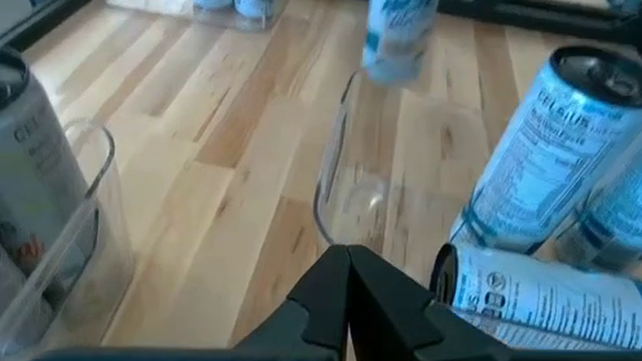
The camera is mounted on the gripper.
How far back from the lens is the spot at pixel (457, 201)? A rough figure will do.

36 cm

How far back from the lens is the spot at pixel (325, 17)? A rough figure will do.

57 cm

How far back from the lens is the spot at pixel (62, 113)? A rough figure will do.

39 cm

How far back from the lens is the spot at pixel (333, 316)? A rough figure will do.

7 cm

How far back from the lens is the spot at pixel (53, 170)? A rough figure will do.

18 cm

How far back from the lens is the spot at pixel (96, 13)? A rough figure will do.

52 cm

